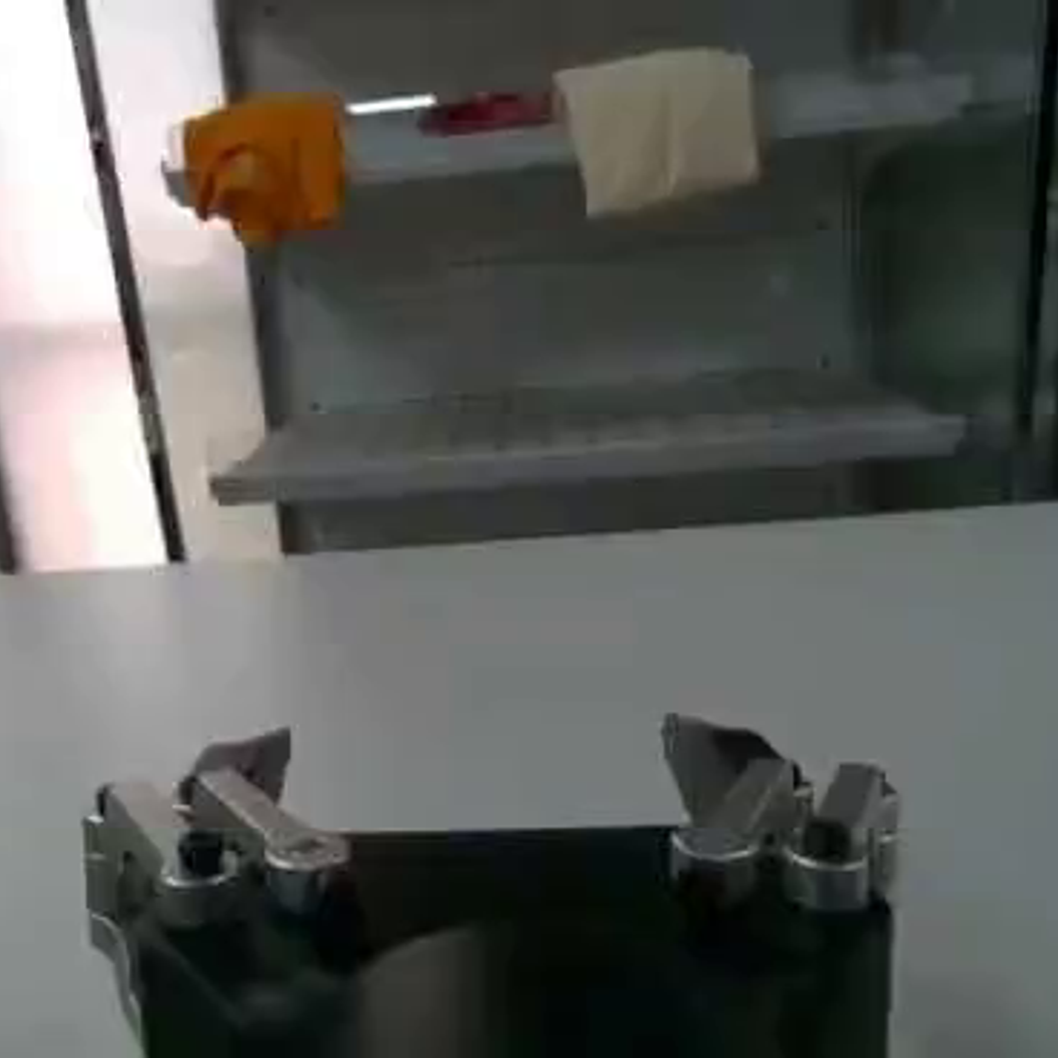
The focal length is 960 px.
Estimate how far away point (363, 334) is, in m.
1.488
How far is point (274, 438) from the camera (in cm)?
139.1
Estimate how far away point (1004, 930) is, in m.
0.251
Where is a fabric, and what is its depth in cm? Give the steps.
Pixel: (662, 104)
Endpoints: (575, 146), (755, 110)
Size in pixels = √((755 - 575)² + (146 - 110)²) = 184 px
Real size ≈ 19.5 cm
Distance = focal length × real size / size in pixels = 960 × 19.5 / 184 = 101.7 cm
